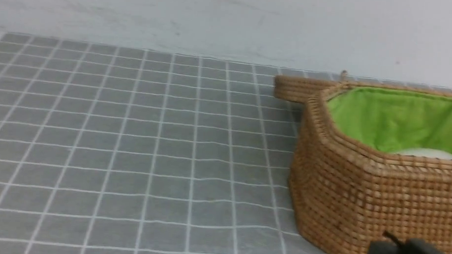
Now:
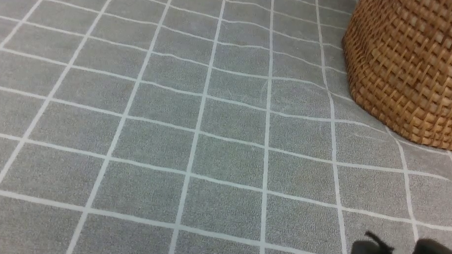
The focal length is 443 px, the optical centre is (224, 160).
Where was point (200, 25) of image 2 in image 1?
[177, 187]
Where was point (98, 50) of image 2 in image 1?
[104, 228]
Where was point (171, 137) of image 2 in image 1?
out of view
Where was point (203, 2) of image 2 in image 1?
[178, 165]
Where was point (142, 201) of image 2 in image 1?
out of view
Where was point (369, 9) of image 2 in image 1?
[300, 164]
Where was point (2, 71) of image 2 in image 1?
out of view
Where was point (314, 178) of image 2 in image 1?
out of view
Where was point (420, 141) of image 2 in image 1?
out of view
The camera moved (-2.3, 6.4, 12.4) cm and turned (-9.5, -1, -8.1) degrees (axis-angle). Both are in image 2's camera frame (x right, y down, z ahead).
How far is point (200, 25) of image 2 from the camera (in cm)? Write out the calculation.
Same point in image 1: (177, 187)
Lens distortion: small
Corrected for the turn = (177, 187) rotated by (9.5, 1, 8.1) degrees = (186, 107)
Disparity in y = 107 − 25 = 82 px
Pixels from centre = 107 − 160 = -53 px
Depth = (focal length × move down − pixels from centre × move ahead) ÷ disparity = (443 × 6.4 − (-53) × 12.4) ÷ 82 = (2835.2 − (-657.2)) ÷ 82 = 3492.4 ÷ 82 = 42.6 cm
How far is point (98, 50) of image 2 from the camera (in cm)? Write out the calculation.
Same point in image 1: (104, 228)
Lens distortion: small
Corrected for the turn = (104, 228) rotated by (9.5, 1, 8.1) degrees = (110, 137)
Disparity in y = 137 − 50 = 87 px
Pixels from centre = 137 − 160 = -23 px
Depth = (focal length × move down − pixels from centre × move ahead) ÷ disparity = (443 × 6.4 − (-23) × 12.4) ÷ 87 = (2835.2 − (-285.2)) ÷ 87 = 3120.4 ÷ 87 = 35.9 cm
